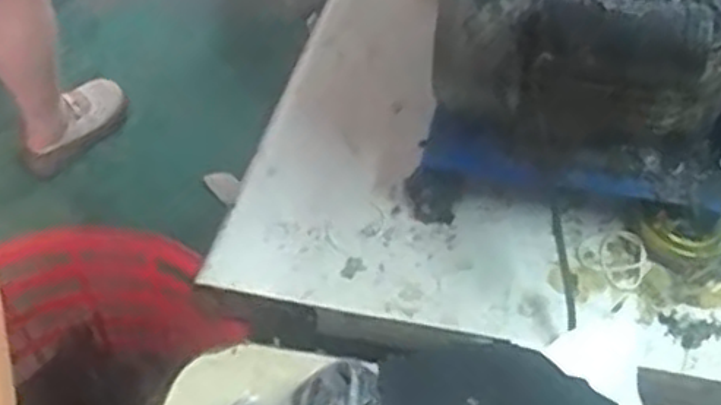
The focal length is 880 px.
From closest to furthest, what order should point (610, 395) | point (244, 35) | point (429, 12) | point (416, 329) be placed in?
point (610, 395)
point (416, 329)
point (429, 12)
point (244, 35)

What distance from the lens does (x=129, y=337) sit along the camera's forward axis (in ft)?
4.447

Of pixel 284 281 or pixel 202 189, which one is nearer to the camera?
pixel 284 281

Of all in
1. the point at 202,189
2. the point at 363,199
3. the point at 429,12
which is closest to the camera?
the point at 363,199

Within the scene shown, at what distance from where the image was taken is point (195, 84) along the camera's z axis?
6.265 feet

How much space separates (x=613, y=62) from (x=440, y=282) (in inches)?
8.32

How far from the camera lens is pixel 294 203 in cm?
72.2

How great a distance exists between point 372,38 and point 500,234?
26.6 centimetres

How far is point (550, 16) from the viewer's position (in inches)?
22.77

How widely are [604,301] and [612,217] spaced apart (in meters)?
0.076

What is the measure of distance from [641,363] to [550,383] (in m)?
0.082

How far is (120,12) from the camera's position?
200.1 cm

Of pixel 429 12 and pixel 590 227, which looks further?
pixel 429 12

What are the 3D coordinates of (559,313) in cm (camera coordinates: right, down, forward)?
(14.7, 8.2, 63.7)

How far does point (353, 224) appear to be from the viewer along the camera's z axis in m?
0.704

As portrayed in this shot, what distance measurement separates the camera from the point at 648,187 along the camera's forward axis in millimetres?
646

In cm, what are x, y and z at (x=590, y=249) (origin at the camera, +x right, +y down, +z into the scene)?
(18.1, 3.7, 67.8)

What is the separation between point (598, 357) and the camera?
23.78 inches

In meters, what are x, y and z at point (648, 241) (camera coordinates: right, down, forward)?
(0.225, 0.031, 0.667)

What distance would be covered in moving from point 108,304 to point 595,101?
0.931 meters

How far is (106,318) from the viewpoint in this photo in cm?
134.9

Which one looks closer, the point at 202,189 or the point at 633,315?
the point at 633,315
